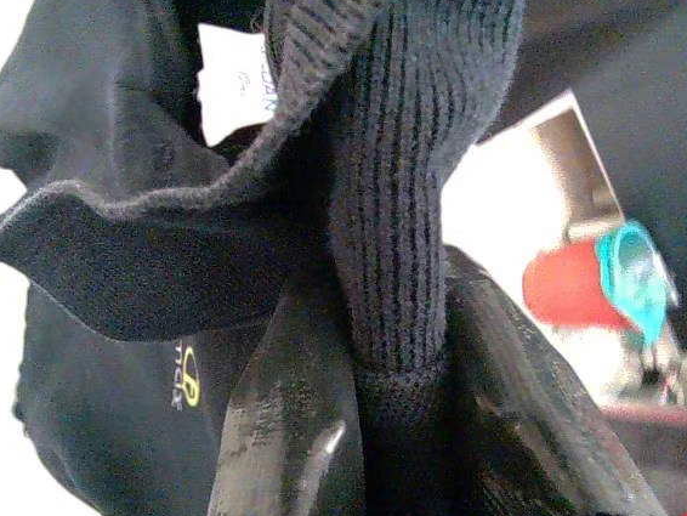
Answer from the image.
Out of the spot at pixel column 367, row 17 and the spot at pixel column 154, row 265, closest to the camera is the spot at pixel column 367, row 17.
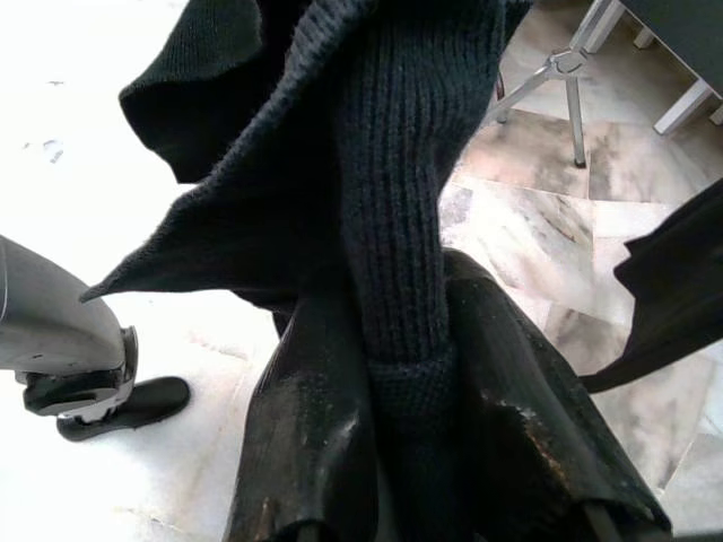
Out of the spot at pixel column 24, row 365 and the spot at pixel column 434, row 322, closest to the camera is the spot at pixel column 434, row 322.
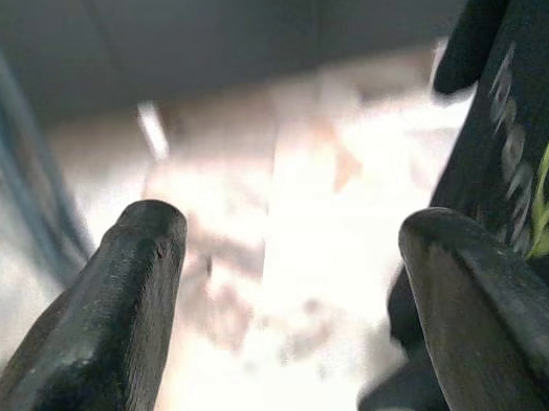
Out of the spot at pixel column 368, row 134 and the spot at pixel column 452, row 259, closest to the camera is the spot at pixel column 452, row 259.
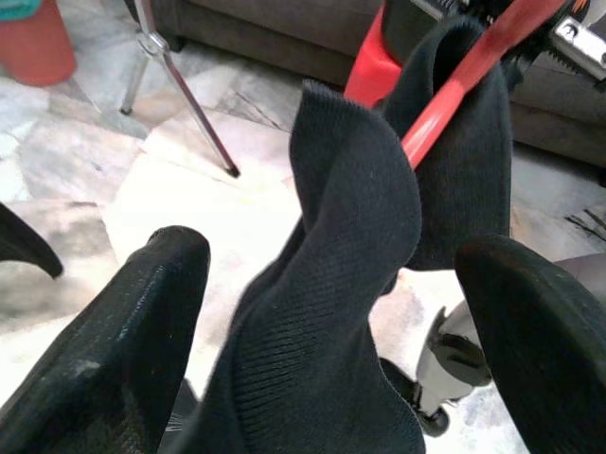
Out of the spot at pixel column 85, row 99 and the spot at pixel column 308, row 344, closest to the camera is the spot at pixel column 308, row 344.
